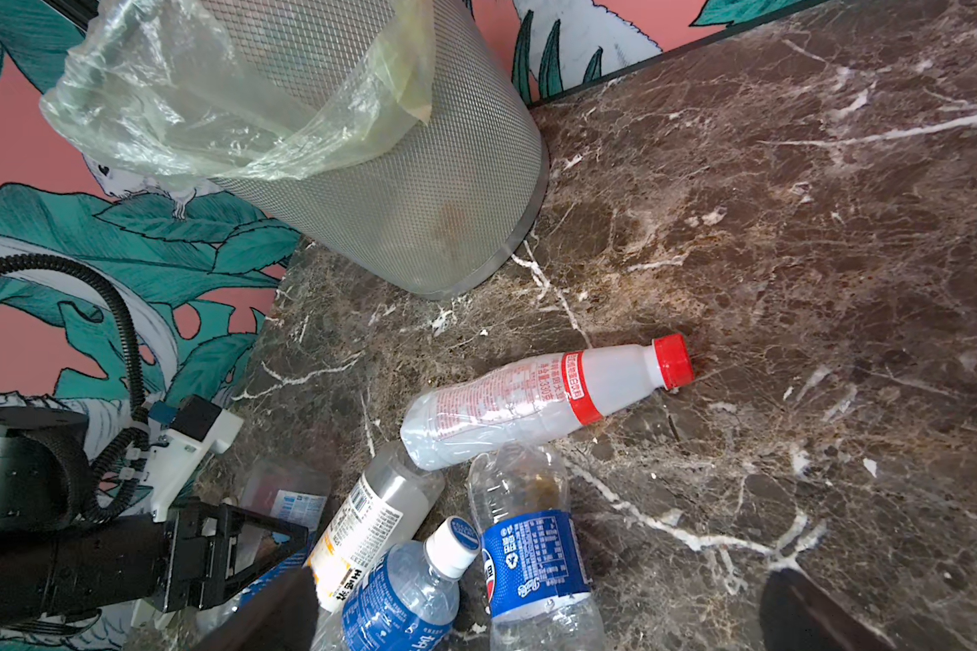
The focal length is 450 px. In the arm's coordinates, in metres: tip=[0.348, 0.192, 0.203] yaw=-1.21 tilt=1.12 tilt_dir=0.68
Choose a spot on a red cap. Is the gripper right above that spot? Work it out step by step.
Red cap: at (672, 352)
Going straight down, the gripper lands at: (732, 615)
Gap right in the image ≈ 0.002 m
Gap up in the image ≈ 0.127 m
Image right, in the arm's axes = (cos(yaw), sin(yaw)) = (cos(-1.21), sin(-1.21)) = (0.353, -0.936)
Image up, in the arm's axes = (-sin(yaw), cos(yaw)) = (0.936, 0.353)
Move = gap right · image right + gap up · image up = 0.002 · (0.353, -0.936) + 0.127 · (0.936, 0.353) = (0.120, 0.043) m
New position = tip + move = (0.348, 0.192) + (0.120, 0.043) = (0.468, 0.235) m
Length of the move = √(0.120² + 0.043²) = 0.127 m
Lined up (within 0.02 m)? 0.127 ≥ 0.02, so no
